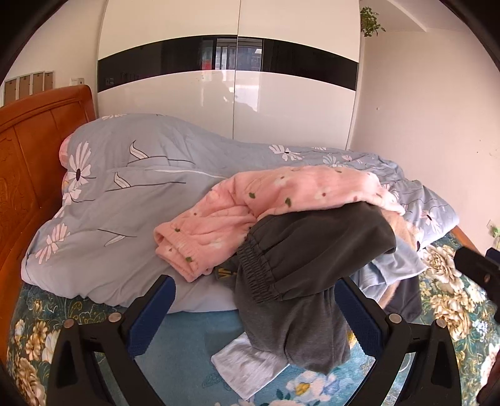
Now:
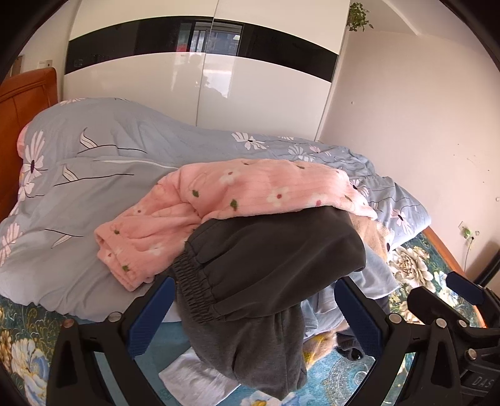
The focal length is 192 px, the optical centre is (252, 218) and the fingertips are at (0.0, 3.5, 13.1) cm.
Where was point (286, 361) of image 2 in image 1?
[333, 334]
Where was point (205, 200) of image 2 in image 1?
[261, 200]
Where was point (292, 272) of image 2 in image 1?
[338, 253]
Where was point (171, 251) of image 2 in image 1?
[231, 245]
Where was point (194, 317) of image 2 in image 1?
[255, 297]
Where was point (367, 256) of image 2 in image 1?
[398, 243]
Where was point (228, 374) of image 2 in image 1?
[280, 353]
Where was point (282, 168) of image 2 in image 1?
[324, 173]
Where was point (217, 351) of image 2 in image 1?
[271, 330]
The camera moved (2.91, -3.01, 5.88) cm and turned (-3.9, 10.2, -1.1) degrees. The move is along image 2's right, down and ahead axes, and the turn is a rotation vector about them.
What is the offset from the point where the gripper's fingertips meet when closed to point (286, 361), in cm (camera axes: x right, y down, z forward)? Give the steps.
Same point in image 1: (333, 334)
Lens distortion: too large to triangulate
Estimated depth ≈ 20.1 cm
Right of the camera ≈ 4.5 cm
Down from the camera ≈ 18.9 cm
From the fingertips = (right, down, depth) - fingertips = (4.5, 18.9, 20.1) - (0.0, 3.5, 13.1) = (4.5, 15.4, 7.0) cm
Would closing now pinch that exact spot? no
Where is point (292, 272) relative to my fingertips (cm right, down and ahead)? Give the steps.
Same point in image 1: (338, 253)
Lens distortion: small
Without the rotation = (338, 253) rotated by (3.9, -10.2, 1.1) degrees = (298, 239)
Disparity in y = 239 - 272 = -33 px
Pixels from centre = 239 - 218 = 21 px
Depth = (focal length · move down - pixels from centre · move ahead) / disparity = (192 · (-3.01) - 21 · 5.88) / (-33) = (-577.92 - 123.48) / (-33) = -701.4 / (-33) = 21.3 cm
Right of the camera ≈ 4.6 cm
Down from the camera ≈ 6.2 cm
From the fingertips = (right, down, depth) - fingertips = (4.6, 6.2, 21.3) - (0.0, 3.5, 13.1) = (4.6, 2.7, 8.2) cm
Would closing now pinch that exact spot? no
